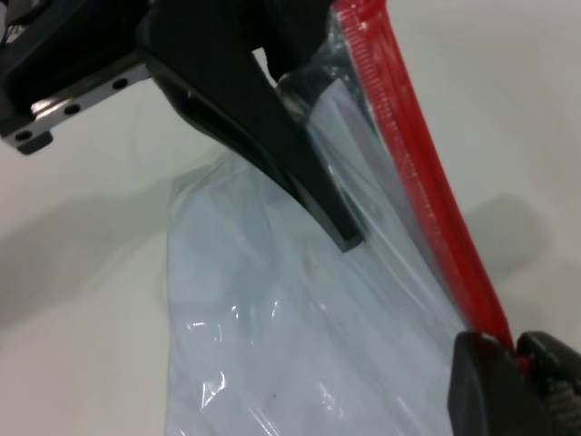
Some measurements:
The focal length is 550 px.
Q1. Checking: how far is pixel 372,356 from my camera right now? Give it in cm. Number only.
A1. 26.2

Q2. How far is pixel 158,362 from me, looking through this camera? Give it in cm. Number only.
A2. 32.3

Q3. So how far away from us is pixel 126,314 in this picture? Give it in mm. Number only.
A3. 358

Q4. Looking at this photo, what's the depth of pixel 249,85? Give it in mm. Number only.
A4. 151

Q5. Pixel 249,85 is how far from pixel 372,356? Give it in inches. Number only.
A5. 6.2

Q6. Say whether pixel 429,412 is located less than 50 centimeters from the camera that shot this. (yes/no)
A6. yes

